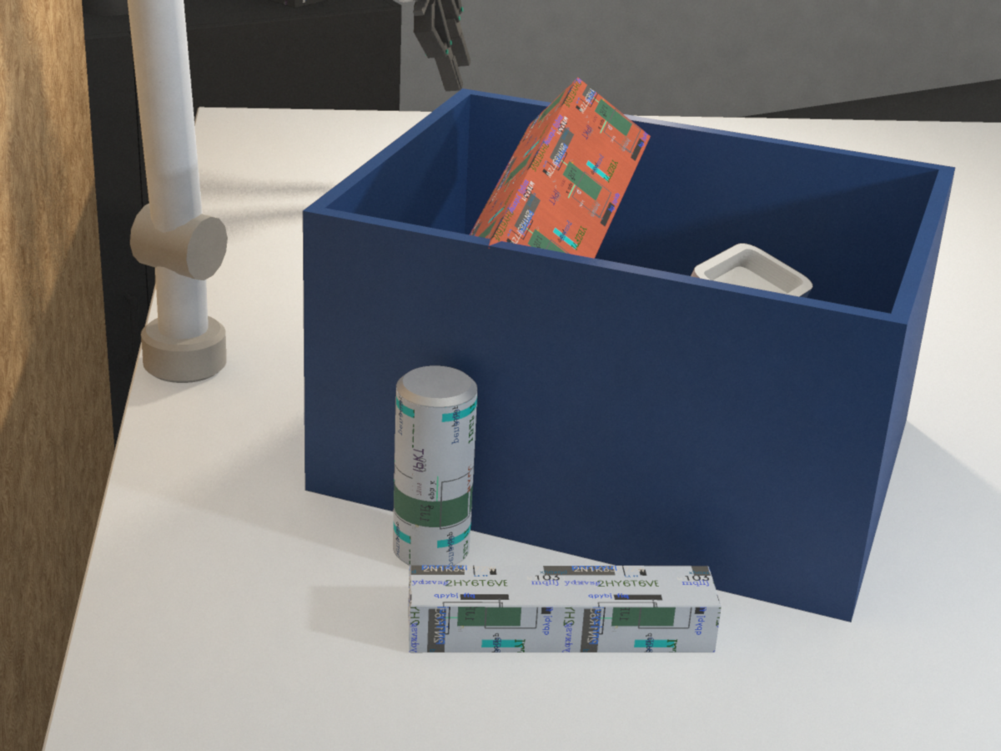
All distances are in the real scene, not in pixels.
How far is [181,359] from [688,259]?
42.0cm

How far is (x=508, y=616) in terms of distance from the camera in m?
0.994

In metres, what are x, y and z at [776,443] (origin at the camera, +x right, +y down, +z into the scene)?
(0.176, 0.043, 1.017)

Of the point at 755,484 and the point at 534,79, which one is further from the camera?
the point at 534,79

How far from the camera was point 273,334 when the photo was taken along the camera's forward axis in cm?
138.8

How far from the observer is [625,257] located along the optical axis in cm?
131.8

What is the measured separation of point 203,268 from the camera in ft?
4.151

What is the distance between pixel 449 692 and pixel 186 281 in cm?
45.9

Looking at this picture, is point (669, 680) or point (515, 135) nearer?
point (669, 680)

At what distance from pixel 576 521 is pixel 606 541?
0.024 metres

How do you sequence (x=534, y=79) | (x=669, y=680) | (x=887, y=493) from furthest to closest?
(x=534, y=79) → (x=887, y=493) → (x=669, y=680)

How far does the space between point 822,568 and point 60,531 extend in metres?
0.965

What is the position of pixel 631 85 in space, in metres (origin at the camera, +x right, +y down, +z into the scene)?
(0.355, -0.783, 4.294)

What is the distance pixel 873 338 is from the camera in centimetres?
96.3

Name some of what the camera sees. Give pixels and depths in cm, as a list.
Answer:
- can [434, 466]: 104.0 cm

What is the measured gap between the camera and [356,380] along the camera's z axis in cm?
110.7

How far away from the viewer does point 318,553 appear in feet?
3.591

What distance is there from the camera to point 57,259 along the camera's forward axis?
169.6 centimetres
